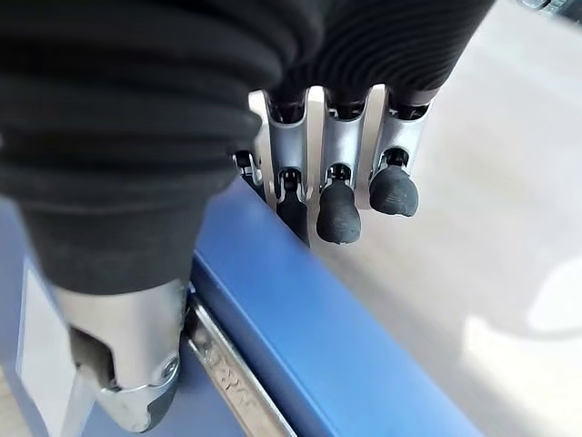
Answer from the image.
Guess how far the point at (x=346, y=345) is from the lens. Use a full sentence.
The camera is separated from the point at (x=346, y=345) by 80mm.

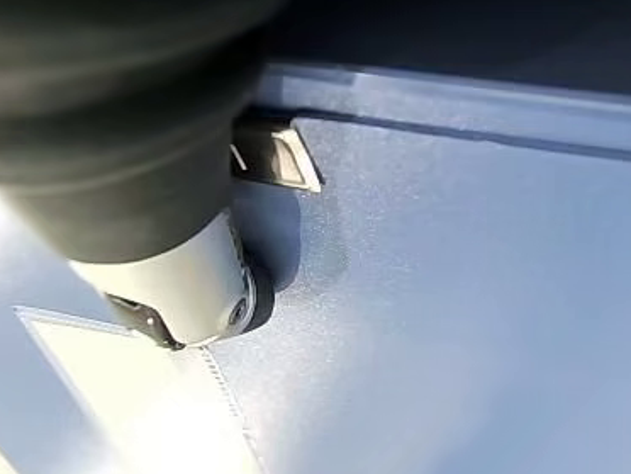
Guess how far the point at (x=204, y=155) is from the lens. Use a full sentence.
The camera is separated from the point at (x=204, y=155) by 72mm.

